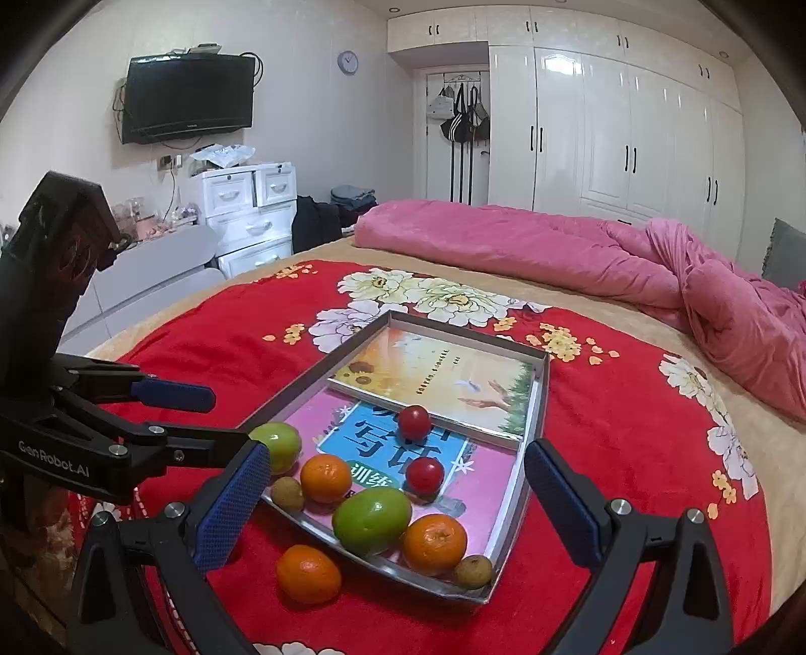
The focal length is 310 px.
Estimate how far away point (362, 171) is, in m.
2.392
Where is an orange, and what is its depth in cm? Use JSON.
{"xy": [309, 576], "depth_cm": 14.1}
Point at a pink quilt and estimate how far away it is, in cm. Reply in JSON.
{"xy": [659, 282], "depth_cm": 51.9}
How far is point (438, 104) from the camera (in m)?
2.524
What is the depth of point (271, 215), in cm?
139.4
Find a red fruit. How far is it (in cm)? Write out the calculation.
Location: (423, 474)
Edges: (405, 476), (444, 476)
Span in pixels = 444 - 405 = 39 px
Physical span ~ 2.9 cm
Depth = focal length * physical span / span in pixels = 310 * 2.9 / 39 = 23.1 cm
